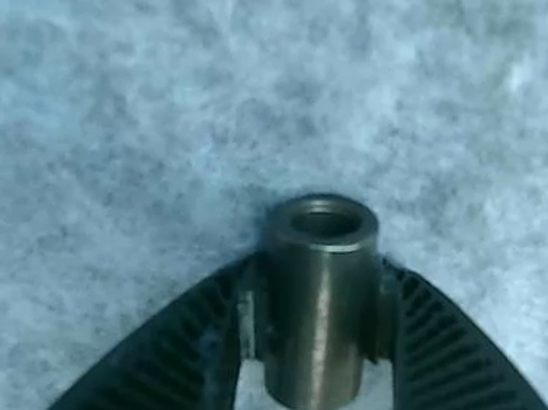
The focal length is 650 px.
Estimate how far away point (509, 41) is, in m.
0.099
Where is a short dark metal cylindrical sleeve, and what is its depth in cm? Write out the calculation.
Pixel: (319, 314)
Endpoints: (268, 303), (372, 303)
Size in pixels = 372 - 268 = 104 px
True size ~ 1.7 cm
Depth = focal length * true size / size in pixels = 650 * 1.7 / 104 = 10.6 cm
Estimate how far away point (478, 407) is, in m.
0.087
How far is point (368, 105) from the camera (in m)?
0.104
